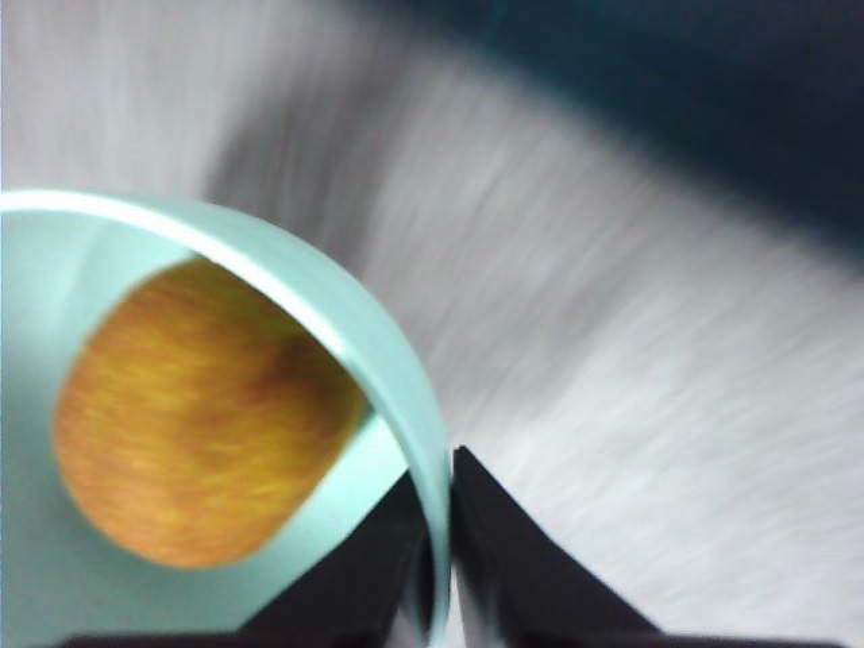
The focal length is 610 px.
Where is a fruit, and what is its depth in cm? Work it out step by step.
Location: (205, 412)
Endpoints: (91, 335), (295, 508)
Apparent size = √((295 - 91)² + (508 - 335)²) = 267 px
Real size ≈ 5.1 cm
Depth = focal length × real size / apparent size = 610 × 5.1 / 267 = 11.7 cm
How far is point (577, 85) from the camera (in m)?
0.148
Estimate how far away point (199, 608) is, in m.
0.139
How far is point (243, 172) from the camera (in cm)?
16.9
